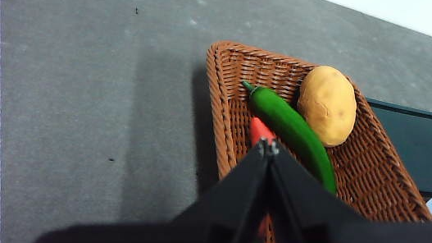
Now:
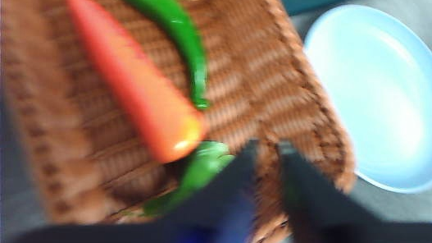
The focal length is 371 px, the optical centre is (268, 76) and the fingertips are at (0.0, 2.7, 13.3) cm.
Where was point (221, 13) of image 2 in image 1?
[348, 164]
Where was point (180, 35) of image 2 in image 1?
[318, 162]
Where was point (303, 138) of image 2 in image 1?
out of view
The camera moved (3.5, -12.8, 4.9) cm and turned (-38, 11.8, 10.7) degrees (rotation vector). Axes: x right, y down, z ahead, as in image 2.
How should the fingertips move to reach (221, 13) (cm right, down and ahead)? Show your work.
In image 1: (348, 164)
Lens distortion: small
Without the rotation = (348, 164) rotated by (38, -11.8, -10.7) degrees = (262, -103)
Parallax in y = -103 - 13 = -116 px
Pixels from centre = -103 - 76 = -179 px
Depth = (focal length * move down - pixels from centre * move ahead) / parallax = (371 * (-12.8) - (-179) * 4.9) / (-116) = (-4748.8 - (-877.1)) / (-116) = -3871.7 / (-116) = 33.4 cm
Right of the camera = (x - centre x) * depth / focal length = (221 - 268) * 33.4 / 371 = -4.2 cm
Down from the camera = (y - centre y) * depth / focal length = (13 - 76) * 33.4 / 371 = -5.7 cm
From the fingertips = (right, down, depth) - fingertips = (-4.2, -5.7, 33.4) - (0.0, 2.7, 13.3) = (-4.2, -8.4, 20.1) cm
If I closed now, would that point be between the fingertips? no
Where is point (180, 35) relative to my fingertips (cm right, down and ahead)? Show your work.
In image 1: (318, 162)
Lens distortion: small
Without the rotation = (318, 162) rotated by (38, -11.8, -10.7) degrees = (231, -100)
Parallax in y = -100 - 35 = -135 px
Pixels from centre = -100 - 76 = -176 px
Depth = (focal length * move down - pixels from centre * move ahead) / parallax = (371 * (-12.8) - (-176) * 4.9) / (-135) = (-4748.8 - (-862.4)) / (-135) = -3886.4 / (-135) = 28.8 cm
Right of the camera = (x - centre x) * depth / focal length = (180 - 268) * 28.8 / 371 = -6.8 cm
Down from the camera = (y - centre y) * depth / focal length = (35 - 76) * 28.8 / 371 = -3.2 cm
From the fingertips = (right, down, depth) - fingertips = (-6.8, -3.2, 28.8) - (0.0, 2.7, 13.3) = (-6.8, -5.9, 15.5) cm
If I closed now, would that point be between the fingertips? no
